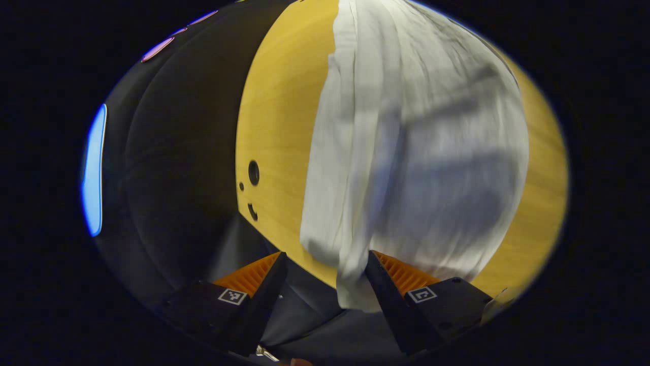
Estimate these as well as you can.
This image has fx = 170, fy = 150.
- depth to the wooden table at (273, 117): 26.4 cm
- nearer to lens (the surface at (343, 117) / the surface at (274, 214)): The surface at (343, 117)
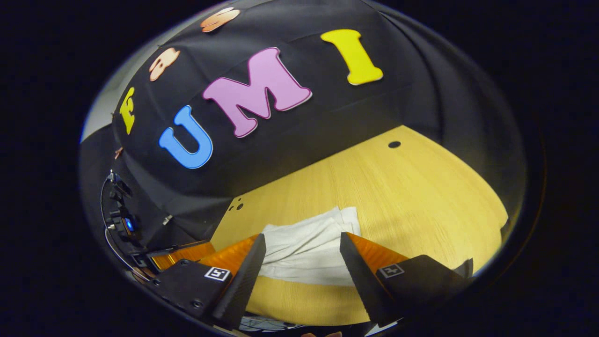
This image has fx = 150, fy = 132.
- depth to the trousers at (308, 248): 33.6 cm
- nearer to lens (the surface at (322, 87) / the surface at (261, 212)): The surface at (322, 87)
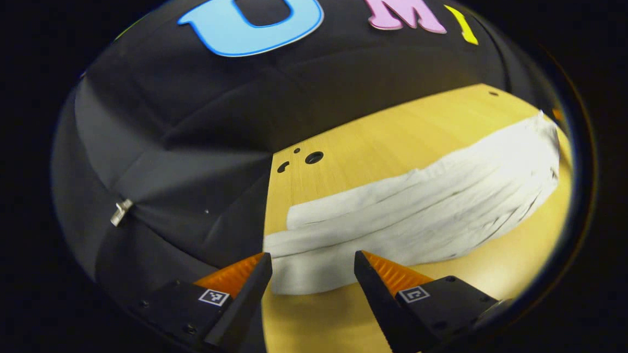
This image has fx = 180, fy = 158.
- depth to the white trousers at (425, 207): 22.8 cm
